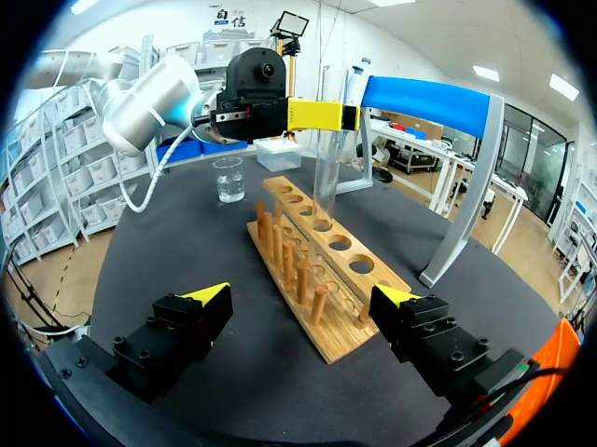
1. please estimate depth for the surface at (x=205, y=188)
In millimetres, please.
approx. 458 mm
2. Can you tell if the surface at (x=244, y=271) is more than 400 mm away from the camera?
nope
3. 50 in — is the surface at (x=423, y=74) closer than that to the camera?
nope
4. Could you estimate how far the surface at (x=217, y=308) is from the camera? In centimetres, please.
approx. 10.0 cm
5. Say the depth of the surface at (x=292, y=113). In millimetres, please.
approx. 120 mm
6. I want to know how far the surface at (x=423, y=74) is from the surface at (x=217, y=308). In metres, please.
approx. 5.067 m
